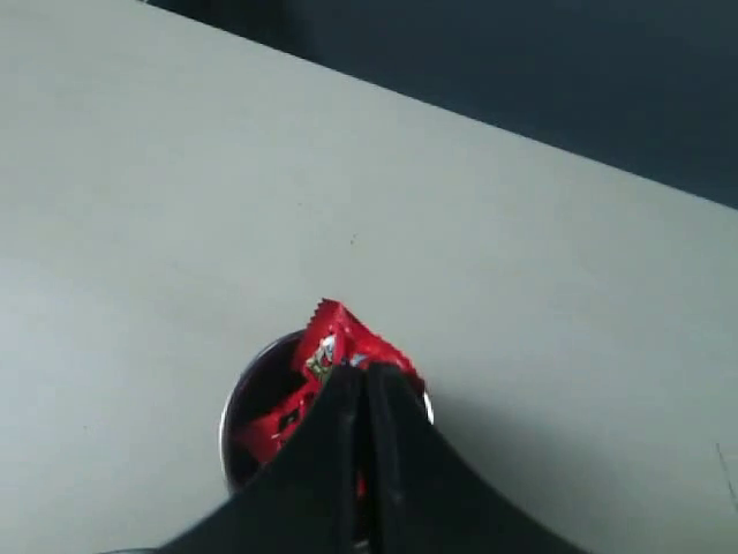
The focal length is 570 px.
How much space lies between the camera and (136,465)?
0.237m

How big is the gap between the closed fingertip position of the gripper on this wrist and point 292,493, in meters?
0.050

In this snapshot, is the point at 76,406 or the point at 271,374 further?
the point at 76,406

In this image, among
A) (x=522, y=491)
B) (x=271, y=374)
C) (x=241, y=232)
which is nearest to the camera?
(x=271, y=374)

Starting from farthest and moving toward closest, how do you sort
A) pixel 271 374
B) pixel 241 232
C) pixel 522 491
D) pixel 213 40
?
pixel 213 40
pixel 241 232
pixel 522 491
pixel 271 374

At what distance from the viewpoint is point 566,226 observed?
0.945 feet

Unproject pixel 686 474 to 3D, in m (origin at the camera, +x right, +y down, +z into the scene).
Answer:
(0.131, 0.092, 0.236)

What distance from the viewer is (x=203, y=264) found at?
0.912 feet

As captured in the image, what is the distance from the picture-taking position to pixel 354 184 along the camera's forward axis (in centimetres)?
29.9

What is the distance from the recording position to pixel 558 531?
22.7 centimetres

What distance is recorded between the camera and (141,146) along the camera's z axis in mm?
310

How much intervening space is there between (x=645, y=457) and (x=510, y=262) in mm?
101

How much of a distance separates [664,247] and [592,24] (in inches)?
8.48

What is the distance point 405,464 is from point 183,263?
0.222 m

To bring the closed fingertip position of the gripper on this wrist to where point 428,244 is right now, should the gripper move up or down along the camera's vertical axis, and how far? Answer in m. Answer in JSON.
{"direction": "up", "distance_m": 0.036}

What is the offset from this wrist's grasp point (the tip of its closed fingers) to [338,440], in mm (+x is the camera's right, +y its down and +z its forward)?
(-4, -4, -35)

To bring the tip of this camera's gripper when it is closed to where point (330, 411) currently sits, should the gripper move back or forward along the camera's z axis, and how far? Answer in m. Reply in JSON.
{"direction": "back", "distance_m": 0.027}

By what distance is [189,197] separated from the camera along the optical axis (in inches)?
11.62

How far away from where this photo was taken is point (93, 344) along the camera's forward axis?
0.853 feet

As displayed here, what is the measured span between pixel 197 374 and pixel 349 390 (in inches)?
6.74

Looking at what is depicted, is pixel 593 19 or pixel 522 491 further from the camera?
pixel 593 19

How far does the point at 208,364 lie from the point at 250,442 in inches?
3.67

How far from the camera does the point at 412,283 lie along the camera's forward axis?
10.79 inches

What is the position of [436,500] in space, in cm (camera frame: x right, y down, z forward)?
(0.8, 3.0, 6.9)

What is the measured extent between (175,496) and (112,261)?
115 millimetres

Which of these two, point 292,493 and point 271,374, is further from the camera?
point 271,374

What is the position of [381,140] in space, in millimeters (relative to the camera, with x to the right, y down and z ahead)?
(8, -61, 312)
